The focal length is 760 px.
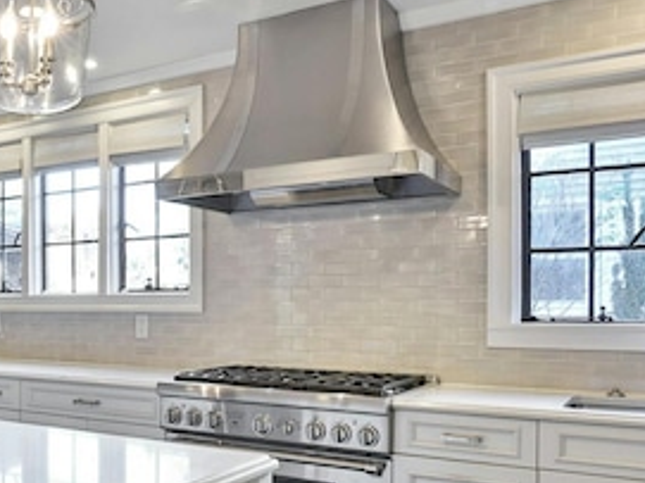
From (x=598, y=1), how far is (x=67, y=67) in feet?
7.11

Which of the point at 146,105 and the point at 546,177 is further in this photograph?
the point at 146,105

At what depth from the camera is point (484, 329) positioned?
3.26 m

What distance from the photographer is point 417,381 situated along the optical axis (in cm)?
313

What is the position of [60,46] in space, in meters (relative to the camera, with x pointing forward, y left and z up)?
(1.79, 0.63, 0.47)

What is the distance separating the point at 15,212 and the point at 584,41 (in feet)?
10.5

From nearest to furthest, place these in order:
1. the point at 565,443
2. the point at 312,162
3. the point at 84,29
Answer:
the point at 84,29, the point at 565,443, the point at 312,162

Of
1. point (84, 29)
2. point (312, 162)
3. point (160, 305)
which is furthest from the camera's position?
point (160, 305)

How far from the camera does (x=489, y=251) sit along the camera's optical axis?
3.26 metres

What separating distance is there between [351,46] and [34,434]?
6.86ft

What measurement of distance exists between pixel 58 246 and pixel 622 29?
9.80 feet

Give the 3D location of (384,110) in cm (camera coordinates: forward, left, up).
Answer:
(311, -21, 49)

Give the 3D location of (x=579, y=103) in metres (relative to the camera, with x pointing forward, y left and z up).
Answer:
(3.22, -0.94, 0.51)

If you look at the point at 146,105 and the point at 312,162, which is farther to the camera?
the point at 146,105

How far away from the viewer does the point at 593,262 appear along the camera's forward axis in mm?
3281

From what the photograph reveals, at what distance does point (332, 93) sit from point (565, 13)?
912 mm

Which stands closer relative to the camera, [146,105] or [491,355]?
[491,355]

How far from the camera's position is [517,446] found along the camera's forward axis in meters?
2.58

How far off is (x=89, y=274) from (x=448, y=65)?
221cm

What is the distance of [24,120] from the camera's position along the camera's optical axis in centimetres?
445

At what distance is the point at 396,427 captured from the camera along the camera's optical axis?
2737 mm

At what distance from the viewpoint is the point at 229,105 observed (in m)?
3.41

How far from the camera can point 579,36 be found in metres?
3.23
